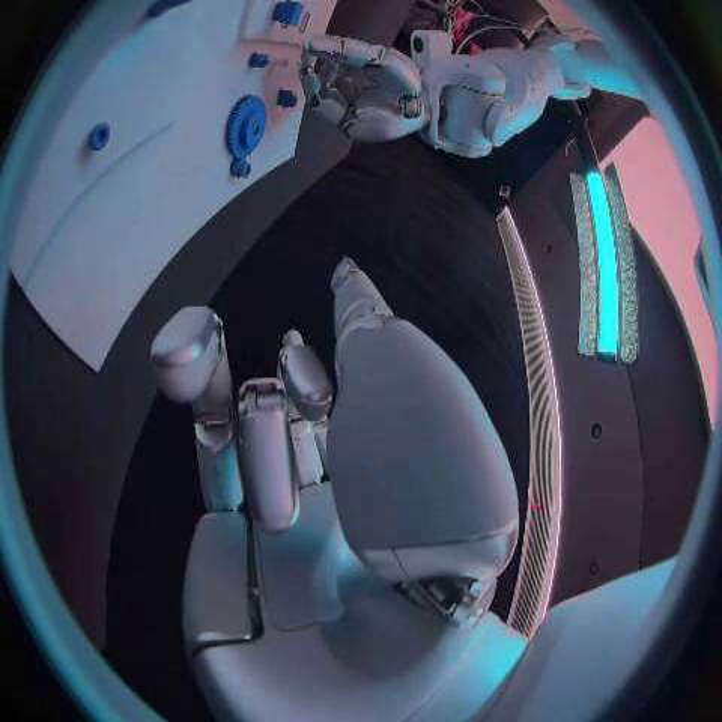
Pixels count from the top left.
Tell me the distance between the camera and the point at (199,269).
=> 21.9 cm
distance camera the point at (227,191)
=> 19.4 cm
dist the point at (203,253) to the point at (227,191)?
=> 7.3 cm
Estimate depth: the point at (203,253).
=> 21.4 cm
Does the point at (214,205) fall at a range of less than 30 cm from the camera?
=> Yes
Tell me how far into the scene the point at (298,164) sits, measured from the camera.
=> 33.3 cm
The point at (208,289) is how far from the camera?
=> 26.1 cm
